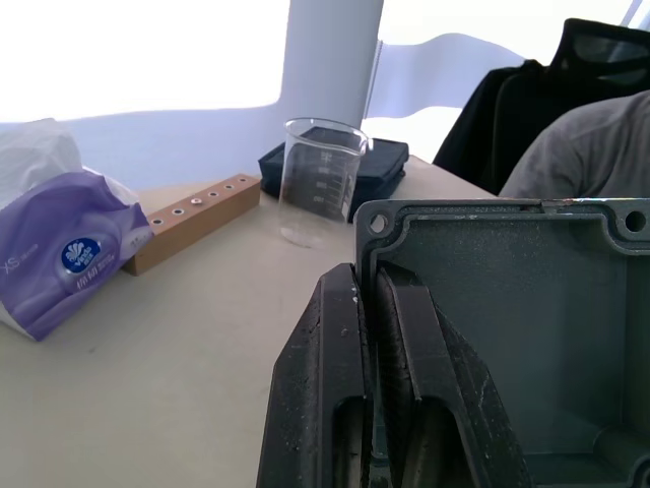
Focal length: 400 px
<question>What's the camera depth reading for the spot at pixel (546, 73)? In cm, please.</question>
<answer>93.8 centimeters</answer>
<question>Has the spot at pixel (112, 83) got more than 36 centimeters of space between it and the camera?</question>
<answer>Yes</answer>
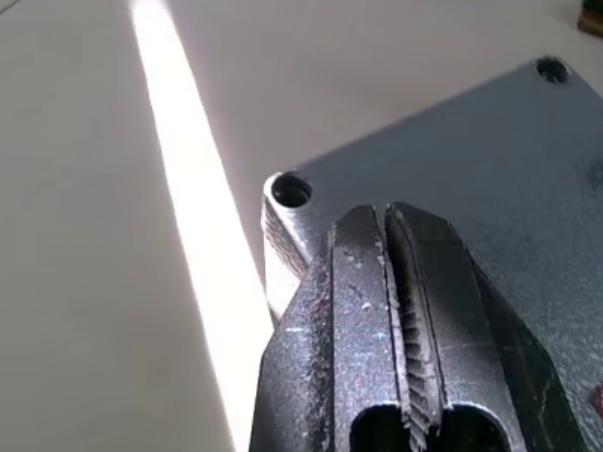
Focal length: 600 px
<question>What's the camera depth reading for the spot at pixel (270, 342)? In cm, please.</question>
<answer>6.9 centimeters</answer>
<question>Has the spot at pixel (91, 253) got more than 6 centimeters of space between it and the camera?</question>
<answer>Yes</answer>
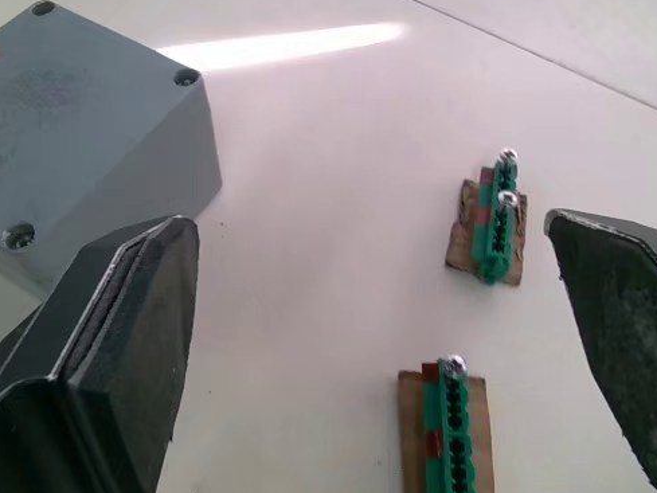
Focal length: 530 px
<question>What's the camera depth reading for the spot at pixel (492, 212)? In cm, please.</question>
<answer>18.6 centimeters</answer>
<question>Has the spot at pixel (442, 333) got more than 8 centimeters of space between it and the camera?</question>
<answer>Yes</answer>
